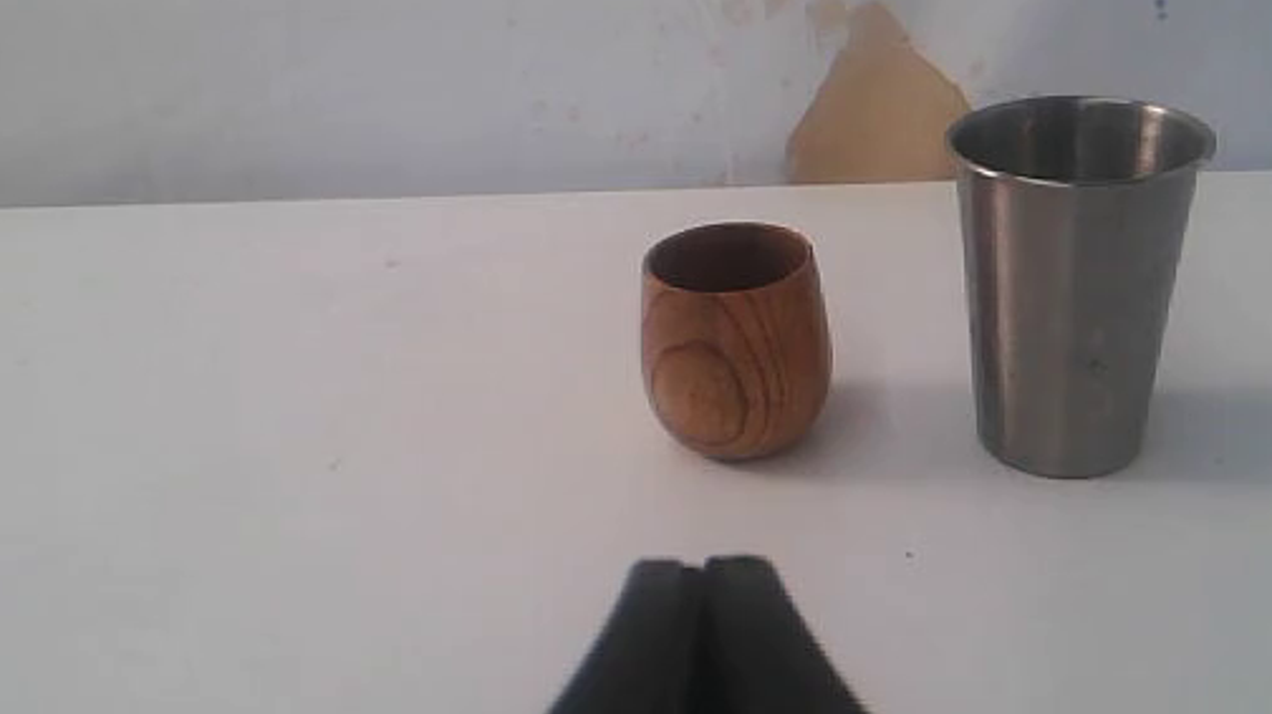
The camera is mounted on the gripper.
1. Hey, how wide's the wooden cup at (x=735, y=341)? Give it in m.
0.070 m.
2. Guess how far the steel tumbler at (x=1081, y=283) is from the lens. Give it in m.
0.407 m.
